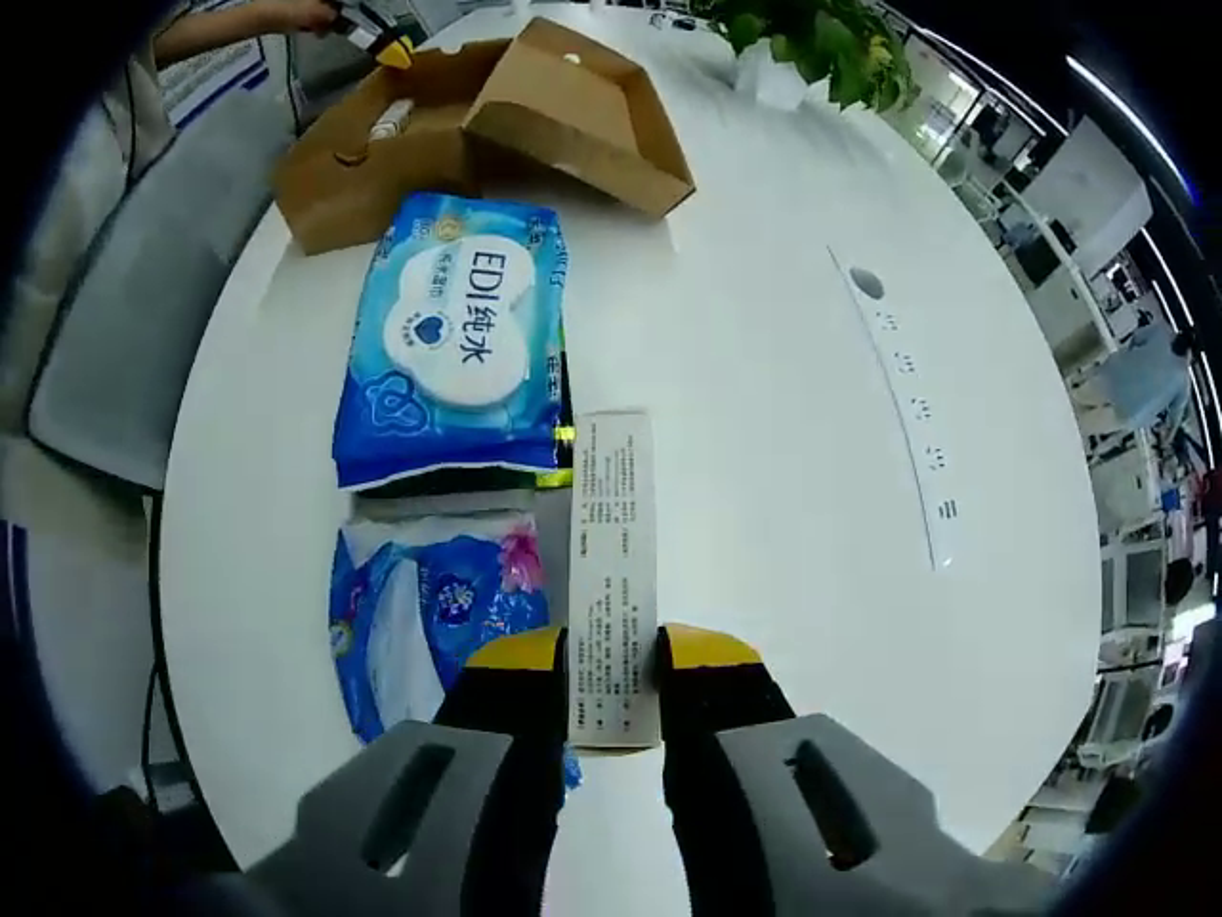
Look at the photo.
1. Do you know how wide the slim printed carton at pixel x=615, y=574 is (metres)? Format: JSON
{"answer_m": 0.026}
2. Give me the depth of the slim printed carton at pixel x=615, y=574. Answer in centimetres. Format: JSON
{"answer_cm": 11.9}
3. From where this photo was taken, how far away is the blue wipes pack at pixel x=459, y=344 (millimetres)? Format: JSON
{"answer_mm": 173}
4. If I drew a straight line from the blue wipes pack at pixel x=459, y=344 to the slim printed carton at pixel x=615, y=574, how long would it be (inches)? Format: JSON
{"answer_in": 4.9}
